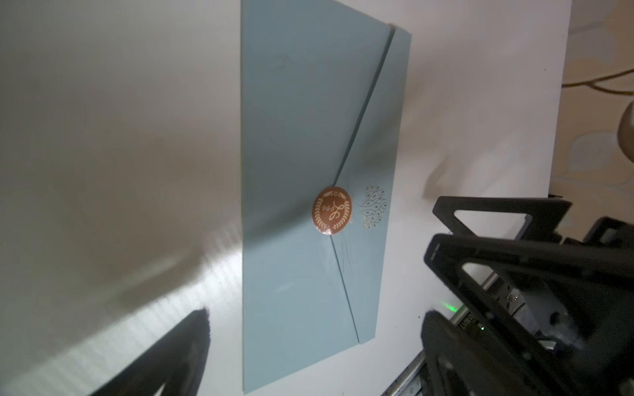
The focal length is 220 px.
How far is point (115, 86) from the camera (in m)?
0.084
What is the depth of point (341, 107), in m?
0.133
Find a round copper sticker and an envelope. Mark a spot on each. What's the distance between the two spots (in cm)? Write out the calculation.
Round copper sticker: pixel (331, 207), depth ≈ 14.4 cm
Envelope: pixel (324, 59), depth ≈ 12.2 cm
Difference in the image plane ≈ 7.7 cm
Depth difference = 14.4 - 12.2 = 2.2 cm
Total distance = √(difference in the image plane² + depth difference²) = √(7.7² + 2.2²) = 8.0 cm
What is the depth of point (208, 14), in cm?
9.3
